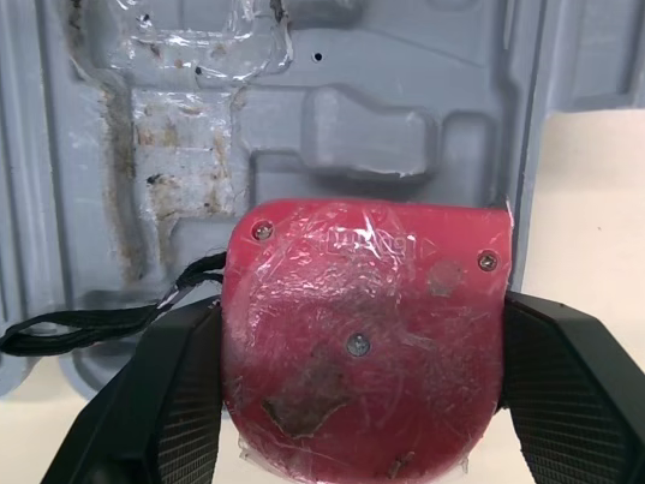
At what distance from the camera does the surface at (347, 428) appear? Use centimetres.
Close to 8.7cm.
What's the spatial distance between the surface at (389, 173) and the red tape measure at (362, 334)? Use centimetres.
I'd say 4.7cm.
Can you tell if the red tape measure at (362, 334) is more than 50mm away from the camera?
Yep.
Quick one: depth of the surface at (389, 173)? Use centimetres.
11.9cm or so.
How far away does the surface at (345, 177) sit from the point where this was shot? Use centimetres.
12.2cm or so.
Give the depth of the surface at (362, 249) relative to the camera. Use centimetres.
Its depth is about 9.2cm.
